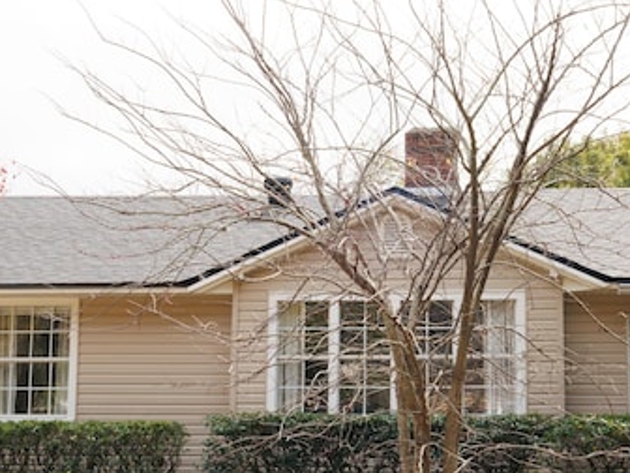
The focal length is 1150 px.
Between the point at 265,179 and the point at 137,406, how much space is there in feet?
23.2

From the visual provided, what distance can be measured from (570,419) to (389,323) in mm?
5288

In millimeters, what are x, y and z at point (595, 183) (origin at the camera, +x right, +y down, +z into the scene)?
(1876, -358, 7639)

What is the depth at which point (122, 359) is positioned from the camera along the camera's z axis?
14558 millimetres

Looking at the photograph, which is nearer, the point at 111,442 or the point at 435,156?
the point at 435,156

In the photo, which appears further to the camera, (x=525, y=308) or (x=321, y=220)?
(x=525, y=308)

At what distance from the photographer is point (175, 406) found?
47.2 feet

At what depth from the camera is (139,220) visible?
15412 mm

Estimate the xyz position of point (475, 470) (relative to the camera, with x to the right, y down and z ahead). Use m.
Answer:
(1.73, 2.53, 12.40)

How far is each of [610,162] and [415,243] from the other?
996 centimetres

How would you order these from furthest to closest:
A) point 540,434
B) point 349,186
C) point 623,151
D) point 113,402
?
point 623,151
point 113,402
point 540,434
point 349,186

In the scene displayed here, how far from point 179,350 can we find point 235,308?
3.77 feet

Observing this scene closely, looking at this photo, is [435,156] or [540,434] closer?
[435,156]

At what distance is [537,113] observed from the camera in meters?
7.31

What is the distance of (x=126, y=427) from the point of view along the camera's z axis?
529 inches

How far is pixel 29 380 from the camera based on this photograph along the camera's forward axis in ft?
48.6

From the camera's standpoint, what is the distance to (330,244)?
7733 millimetres

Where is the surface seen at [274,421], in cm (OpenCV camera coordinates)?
(-44, 201, 1261)

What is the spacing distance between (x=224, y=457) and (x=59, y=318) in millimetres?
2981

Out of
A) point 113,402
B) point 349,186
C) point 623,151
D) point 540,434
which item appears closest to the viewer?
point 349,186

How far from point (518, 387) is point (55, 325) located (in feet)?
19.5

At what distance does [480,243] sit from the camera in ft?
26.7

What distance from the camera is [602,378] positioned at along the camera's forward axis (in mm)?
13606
